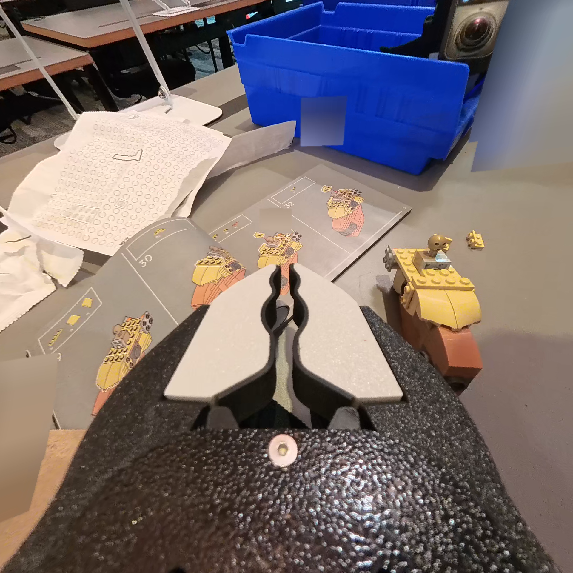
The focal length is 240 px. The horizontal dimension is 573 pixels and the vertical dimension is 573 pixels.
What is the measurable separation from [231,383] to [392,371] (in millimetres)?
46

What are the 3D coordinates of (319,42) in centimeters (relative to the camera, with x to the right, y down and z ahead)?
(5.7, -41.6, 41.0)

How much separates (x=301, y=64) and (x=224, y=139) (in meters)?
0.122

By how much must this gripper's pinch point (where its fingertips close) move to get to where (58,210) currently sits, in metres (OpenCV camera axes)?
(-0.230, -0.066, 0.100)

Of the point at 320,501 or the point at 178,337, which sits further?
the point at 178,337

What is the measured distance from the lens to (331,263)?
0.214 metres

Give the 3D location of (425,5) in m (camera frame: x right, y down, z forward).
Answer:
(0.249, -0.501, 0.429)

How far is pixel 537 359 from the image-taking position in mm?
163

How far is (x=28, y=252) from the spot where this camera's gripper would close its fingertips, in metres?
0.234

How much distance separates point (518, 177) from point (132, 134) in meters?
0.441

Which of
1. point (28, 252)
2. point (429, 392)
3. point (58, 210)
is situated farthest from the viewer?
point (58, 210)

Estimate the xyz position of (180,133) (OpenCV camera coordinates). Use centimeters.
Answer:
(-13.0, -18.7, 29.3)

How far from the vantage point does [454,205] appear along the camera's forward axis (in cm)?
25.3

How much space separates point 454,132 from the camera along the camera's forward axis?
228 mm

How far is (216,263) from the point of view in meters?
0.174

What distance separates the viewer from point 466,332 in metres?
0.130

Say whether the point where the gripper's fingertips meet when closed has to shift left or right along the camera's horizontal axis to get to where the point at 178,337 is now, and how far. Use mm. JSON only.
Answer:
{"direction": "left", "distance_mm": 35}

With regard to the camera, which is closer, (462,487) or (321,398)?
(462,487)

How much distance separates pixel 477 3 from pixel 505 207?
173 millimetres

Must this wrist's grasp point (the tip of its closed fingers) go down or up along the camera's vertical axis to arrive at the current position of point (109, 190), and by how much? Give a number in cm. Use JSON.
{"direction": "up", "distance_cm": 8.8}

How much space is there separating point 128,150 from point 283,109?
0.656 feet

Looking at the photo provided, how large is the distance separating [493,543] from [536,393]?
171mm

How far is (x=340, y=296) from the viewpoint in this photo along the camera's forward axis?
0.100 meters

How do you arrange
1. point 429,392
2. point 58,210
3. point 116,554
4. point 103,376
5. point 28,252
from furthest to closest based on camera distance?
1. point 58,210
2. point 28,252
3. point 103,376
4. point 429,392
5. point 116,554

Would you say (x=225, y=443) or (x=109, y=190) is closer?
(x=225, y=443)

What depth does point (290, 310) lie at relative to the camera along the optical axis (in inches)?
7.39

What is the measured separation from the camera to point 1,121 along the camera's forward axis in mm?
1099
